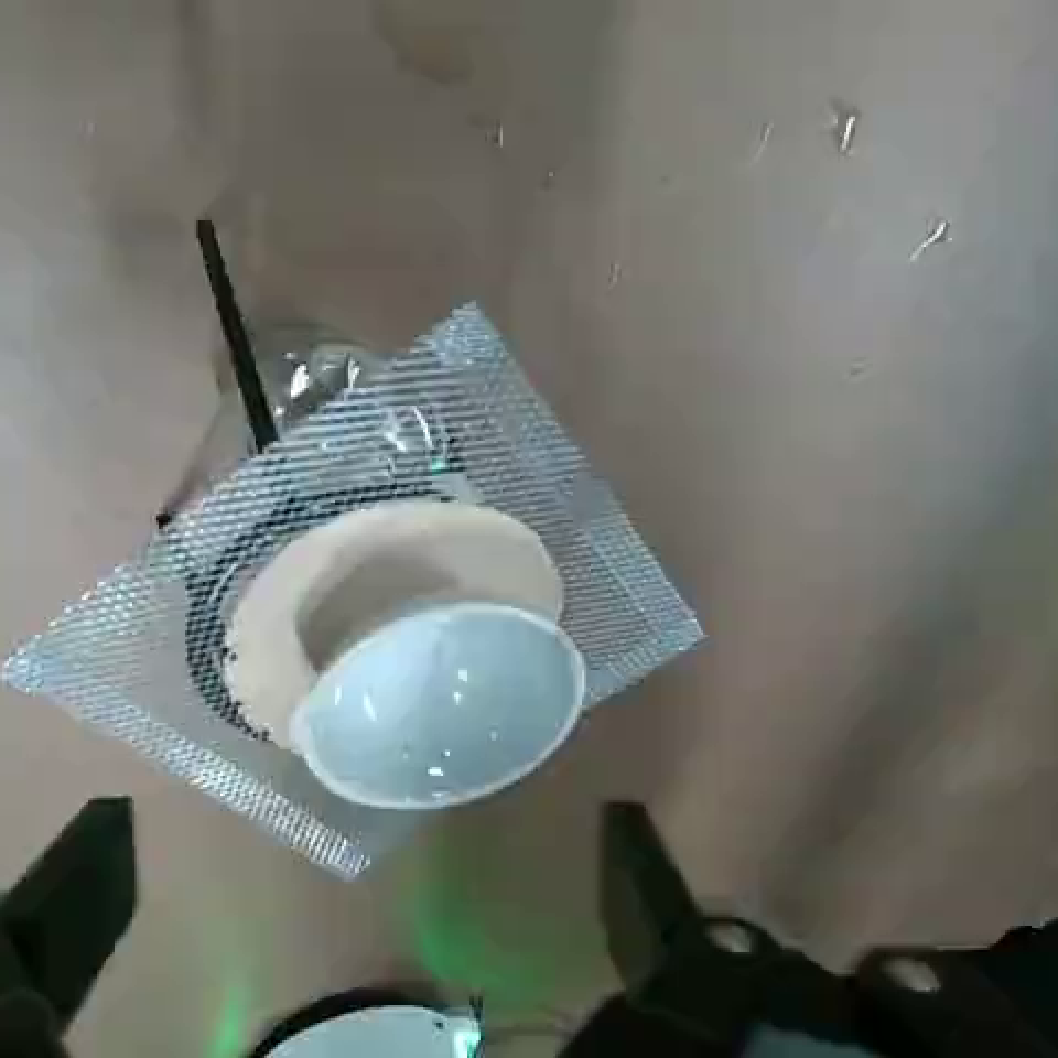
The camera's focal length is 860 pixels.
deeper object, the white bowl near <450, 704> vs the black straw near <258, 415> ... black straw
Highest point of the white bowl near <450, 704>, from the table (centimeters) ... 15.7
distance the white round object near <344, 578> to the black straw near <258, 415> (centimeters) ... 6.2
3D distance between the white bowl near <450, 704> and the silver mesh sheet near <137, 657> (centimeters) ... 6.9
